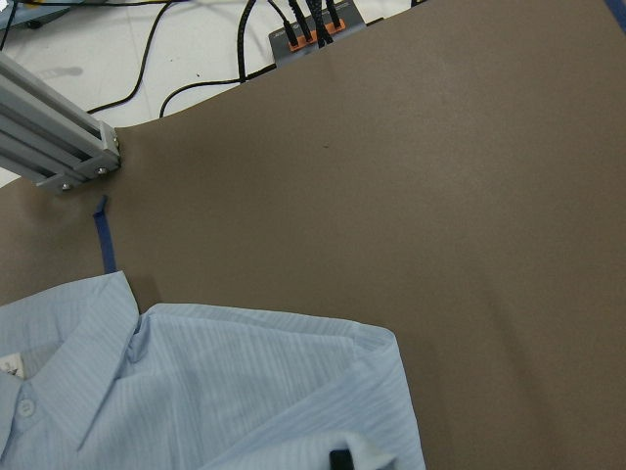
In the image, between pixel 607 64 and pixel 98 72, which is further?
pixel 98 72

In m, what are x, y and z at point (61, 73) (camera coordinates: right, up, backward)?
(-0.305, 0.192, -0.544)

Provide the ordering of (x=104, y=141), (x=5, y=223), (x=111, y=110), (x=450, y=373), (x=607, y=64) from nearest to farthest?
(x=450, y=373), (x=607, y=64), (x=104, y=141), (x=5, y=223), (x=111, y=110)

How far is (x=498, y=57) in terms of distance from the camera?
0.313m

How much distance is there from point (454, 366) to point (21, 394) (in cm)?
30.5

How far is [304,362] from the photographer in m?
0.288

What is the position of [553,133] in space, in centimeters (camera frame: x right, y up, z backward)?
(15.4, 6.4, -29.1)

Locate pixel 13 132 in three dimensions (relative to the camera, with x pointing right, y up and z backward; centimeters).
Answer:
(-19.5, 6.5, -29.2)

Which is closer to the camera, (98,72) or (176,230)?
(176,230)

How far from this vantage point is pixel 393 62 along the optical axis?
0.331 metres

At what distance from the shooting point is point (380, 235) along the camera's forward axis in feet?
0.984

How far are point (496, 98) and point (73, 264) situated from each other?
0.332 m

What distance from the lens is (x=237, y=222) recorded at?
327 millimetres

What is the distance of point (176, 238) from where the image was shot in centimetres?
33.4

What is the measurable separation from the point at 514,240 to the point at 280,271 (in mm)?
151

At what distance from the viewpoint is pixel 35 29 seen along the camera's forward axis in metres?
0.572

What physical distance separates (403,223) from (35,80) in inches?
9.93

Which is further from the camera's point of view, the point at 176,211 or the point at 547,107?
the point at 176,211

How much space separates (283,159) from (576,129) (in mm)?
195

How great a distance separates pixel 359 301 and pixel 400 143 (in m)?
0.112

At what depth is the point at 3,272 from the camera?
363mm

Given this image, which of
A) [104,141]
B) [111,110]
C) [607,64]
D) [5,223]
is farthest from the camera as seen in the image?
[111,110]

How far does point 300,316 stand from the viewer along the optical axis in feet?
0.973
